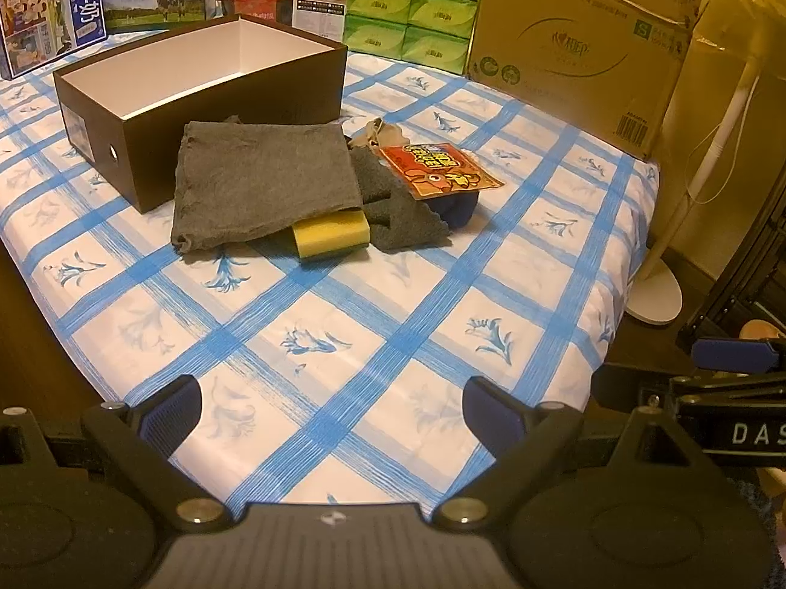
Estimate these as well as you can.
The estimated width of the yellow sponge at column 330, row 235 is 4.2 centimetres.
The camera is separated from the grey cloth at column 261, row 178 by 45.0 centimetres.
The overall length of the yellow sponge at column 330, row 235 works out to 7.3 centimetres.
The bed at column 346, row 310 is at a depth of 40.8 centimetres.
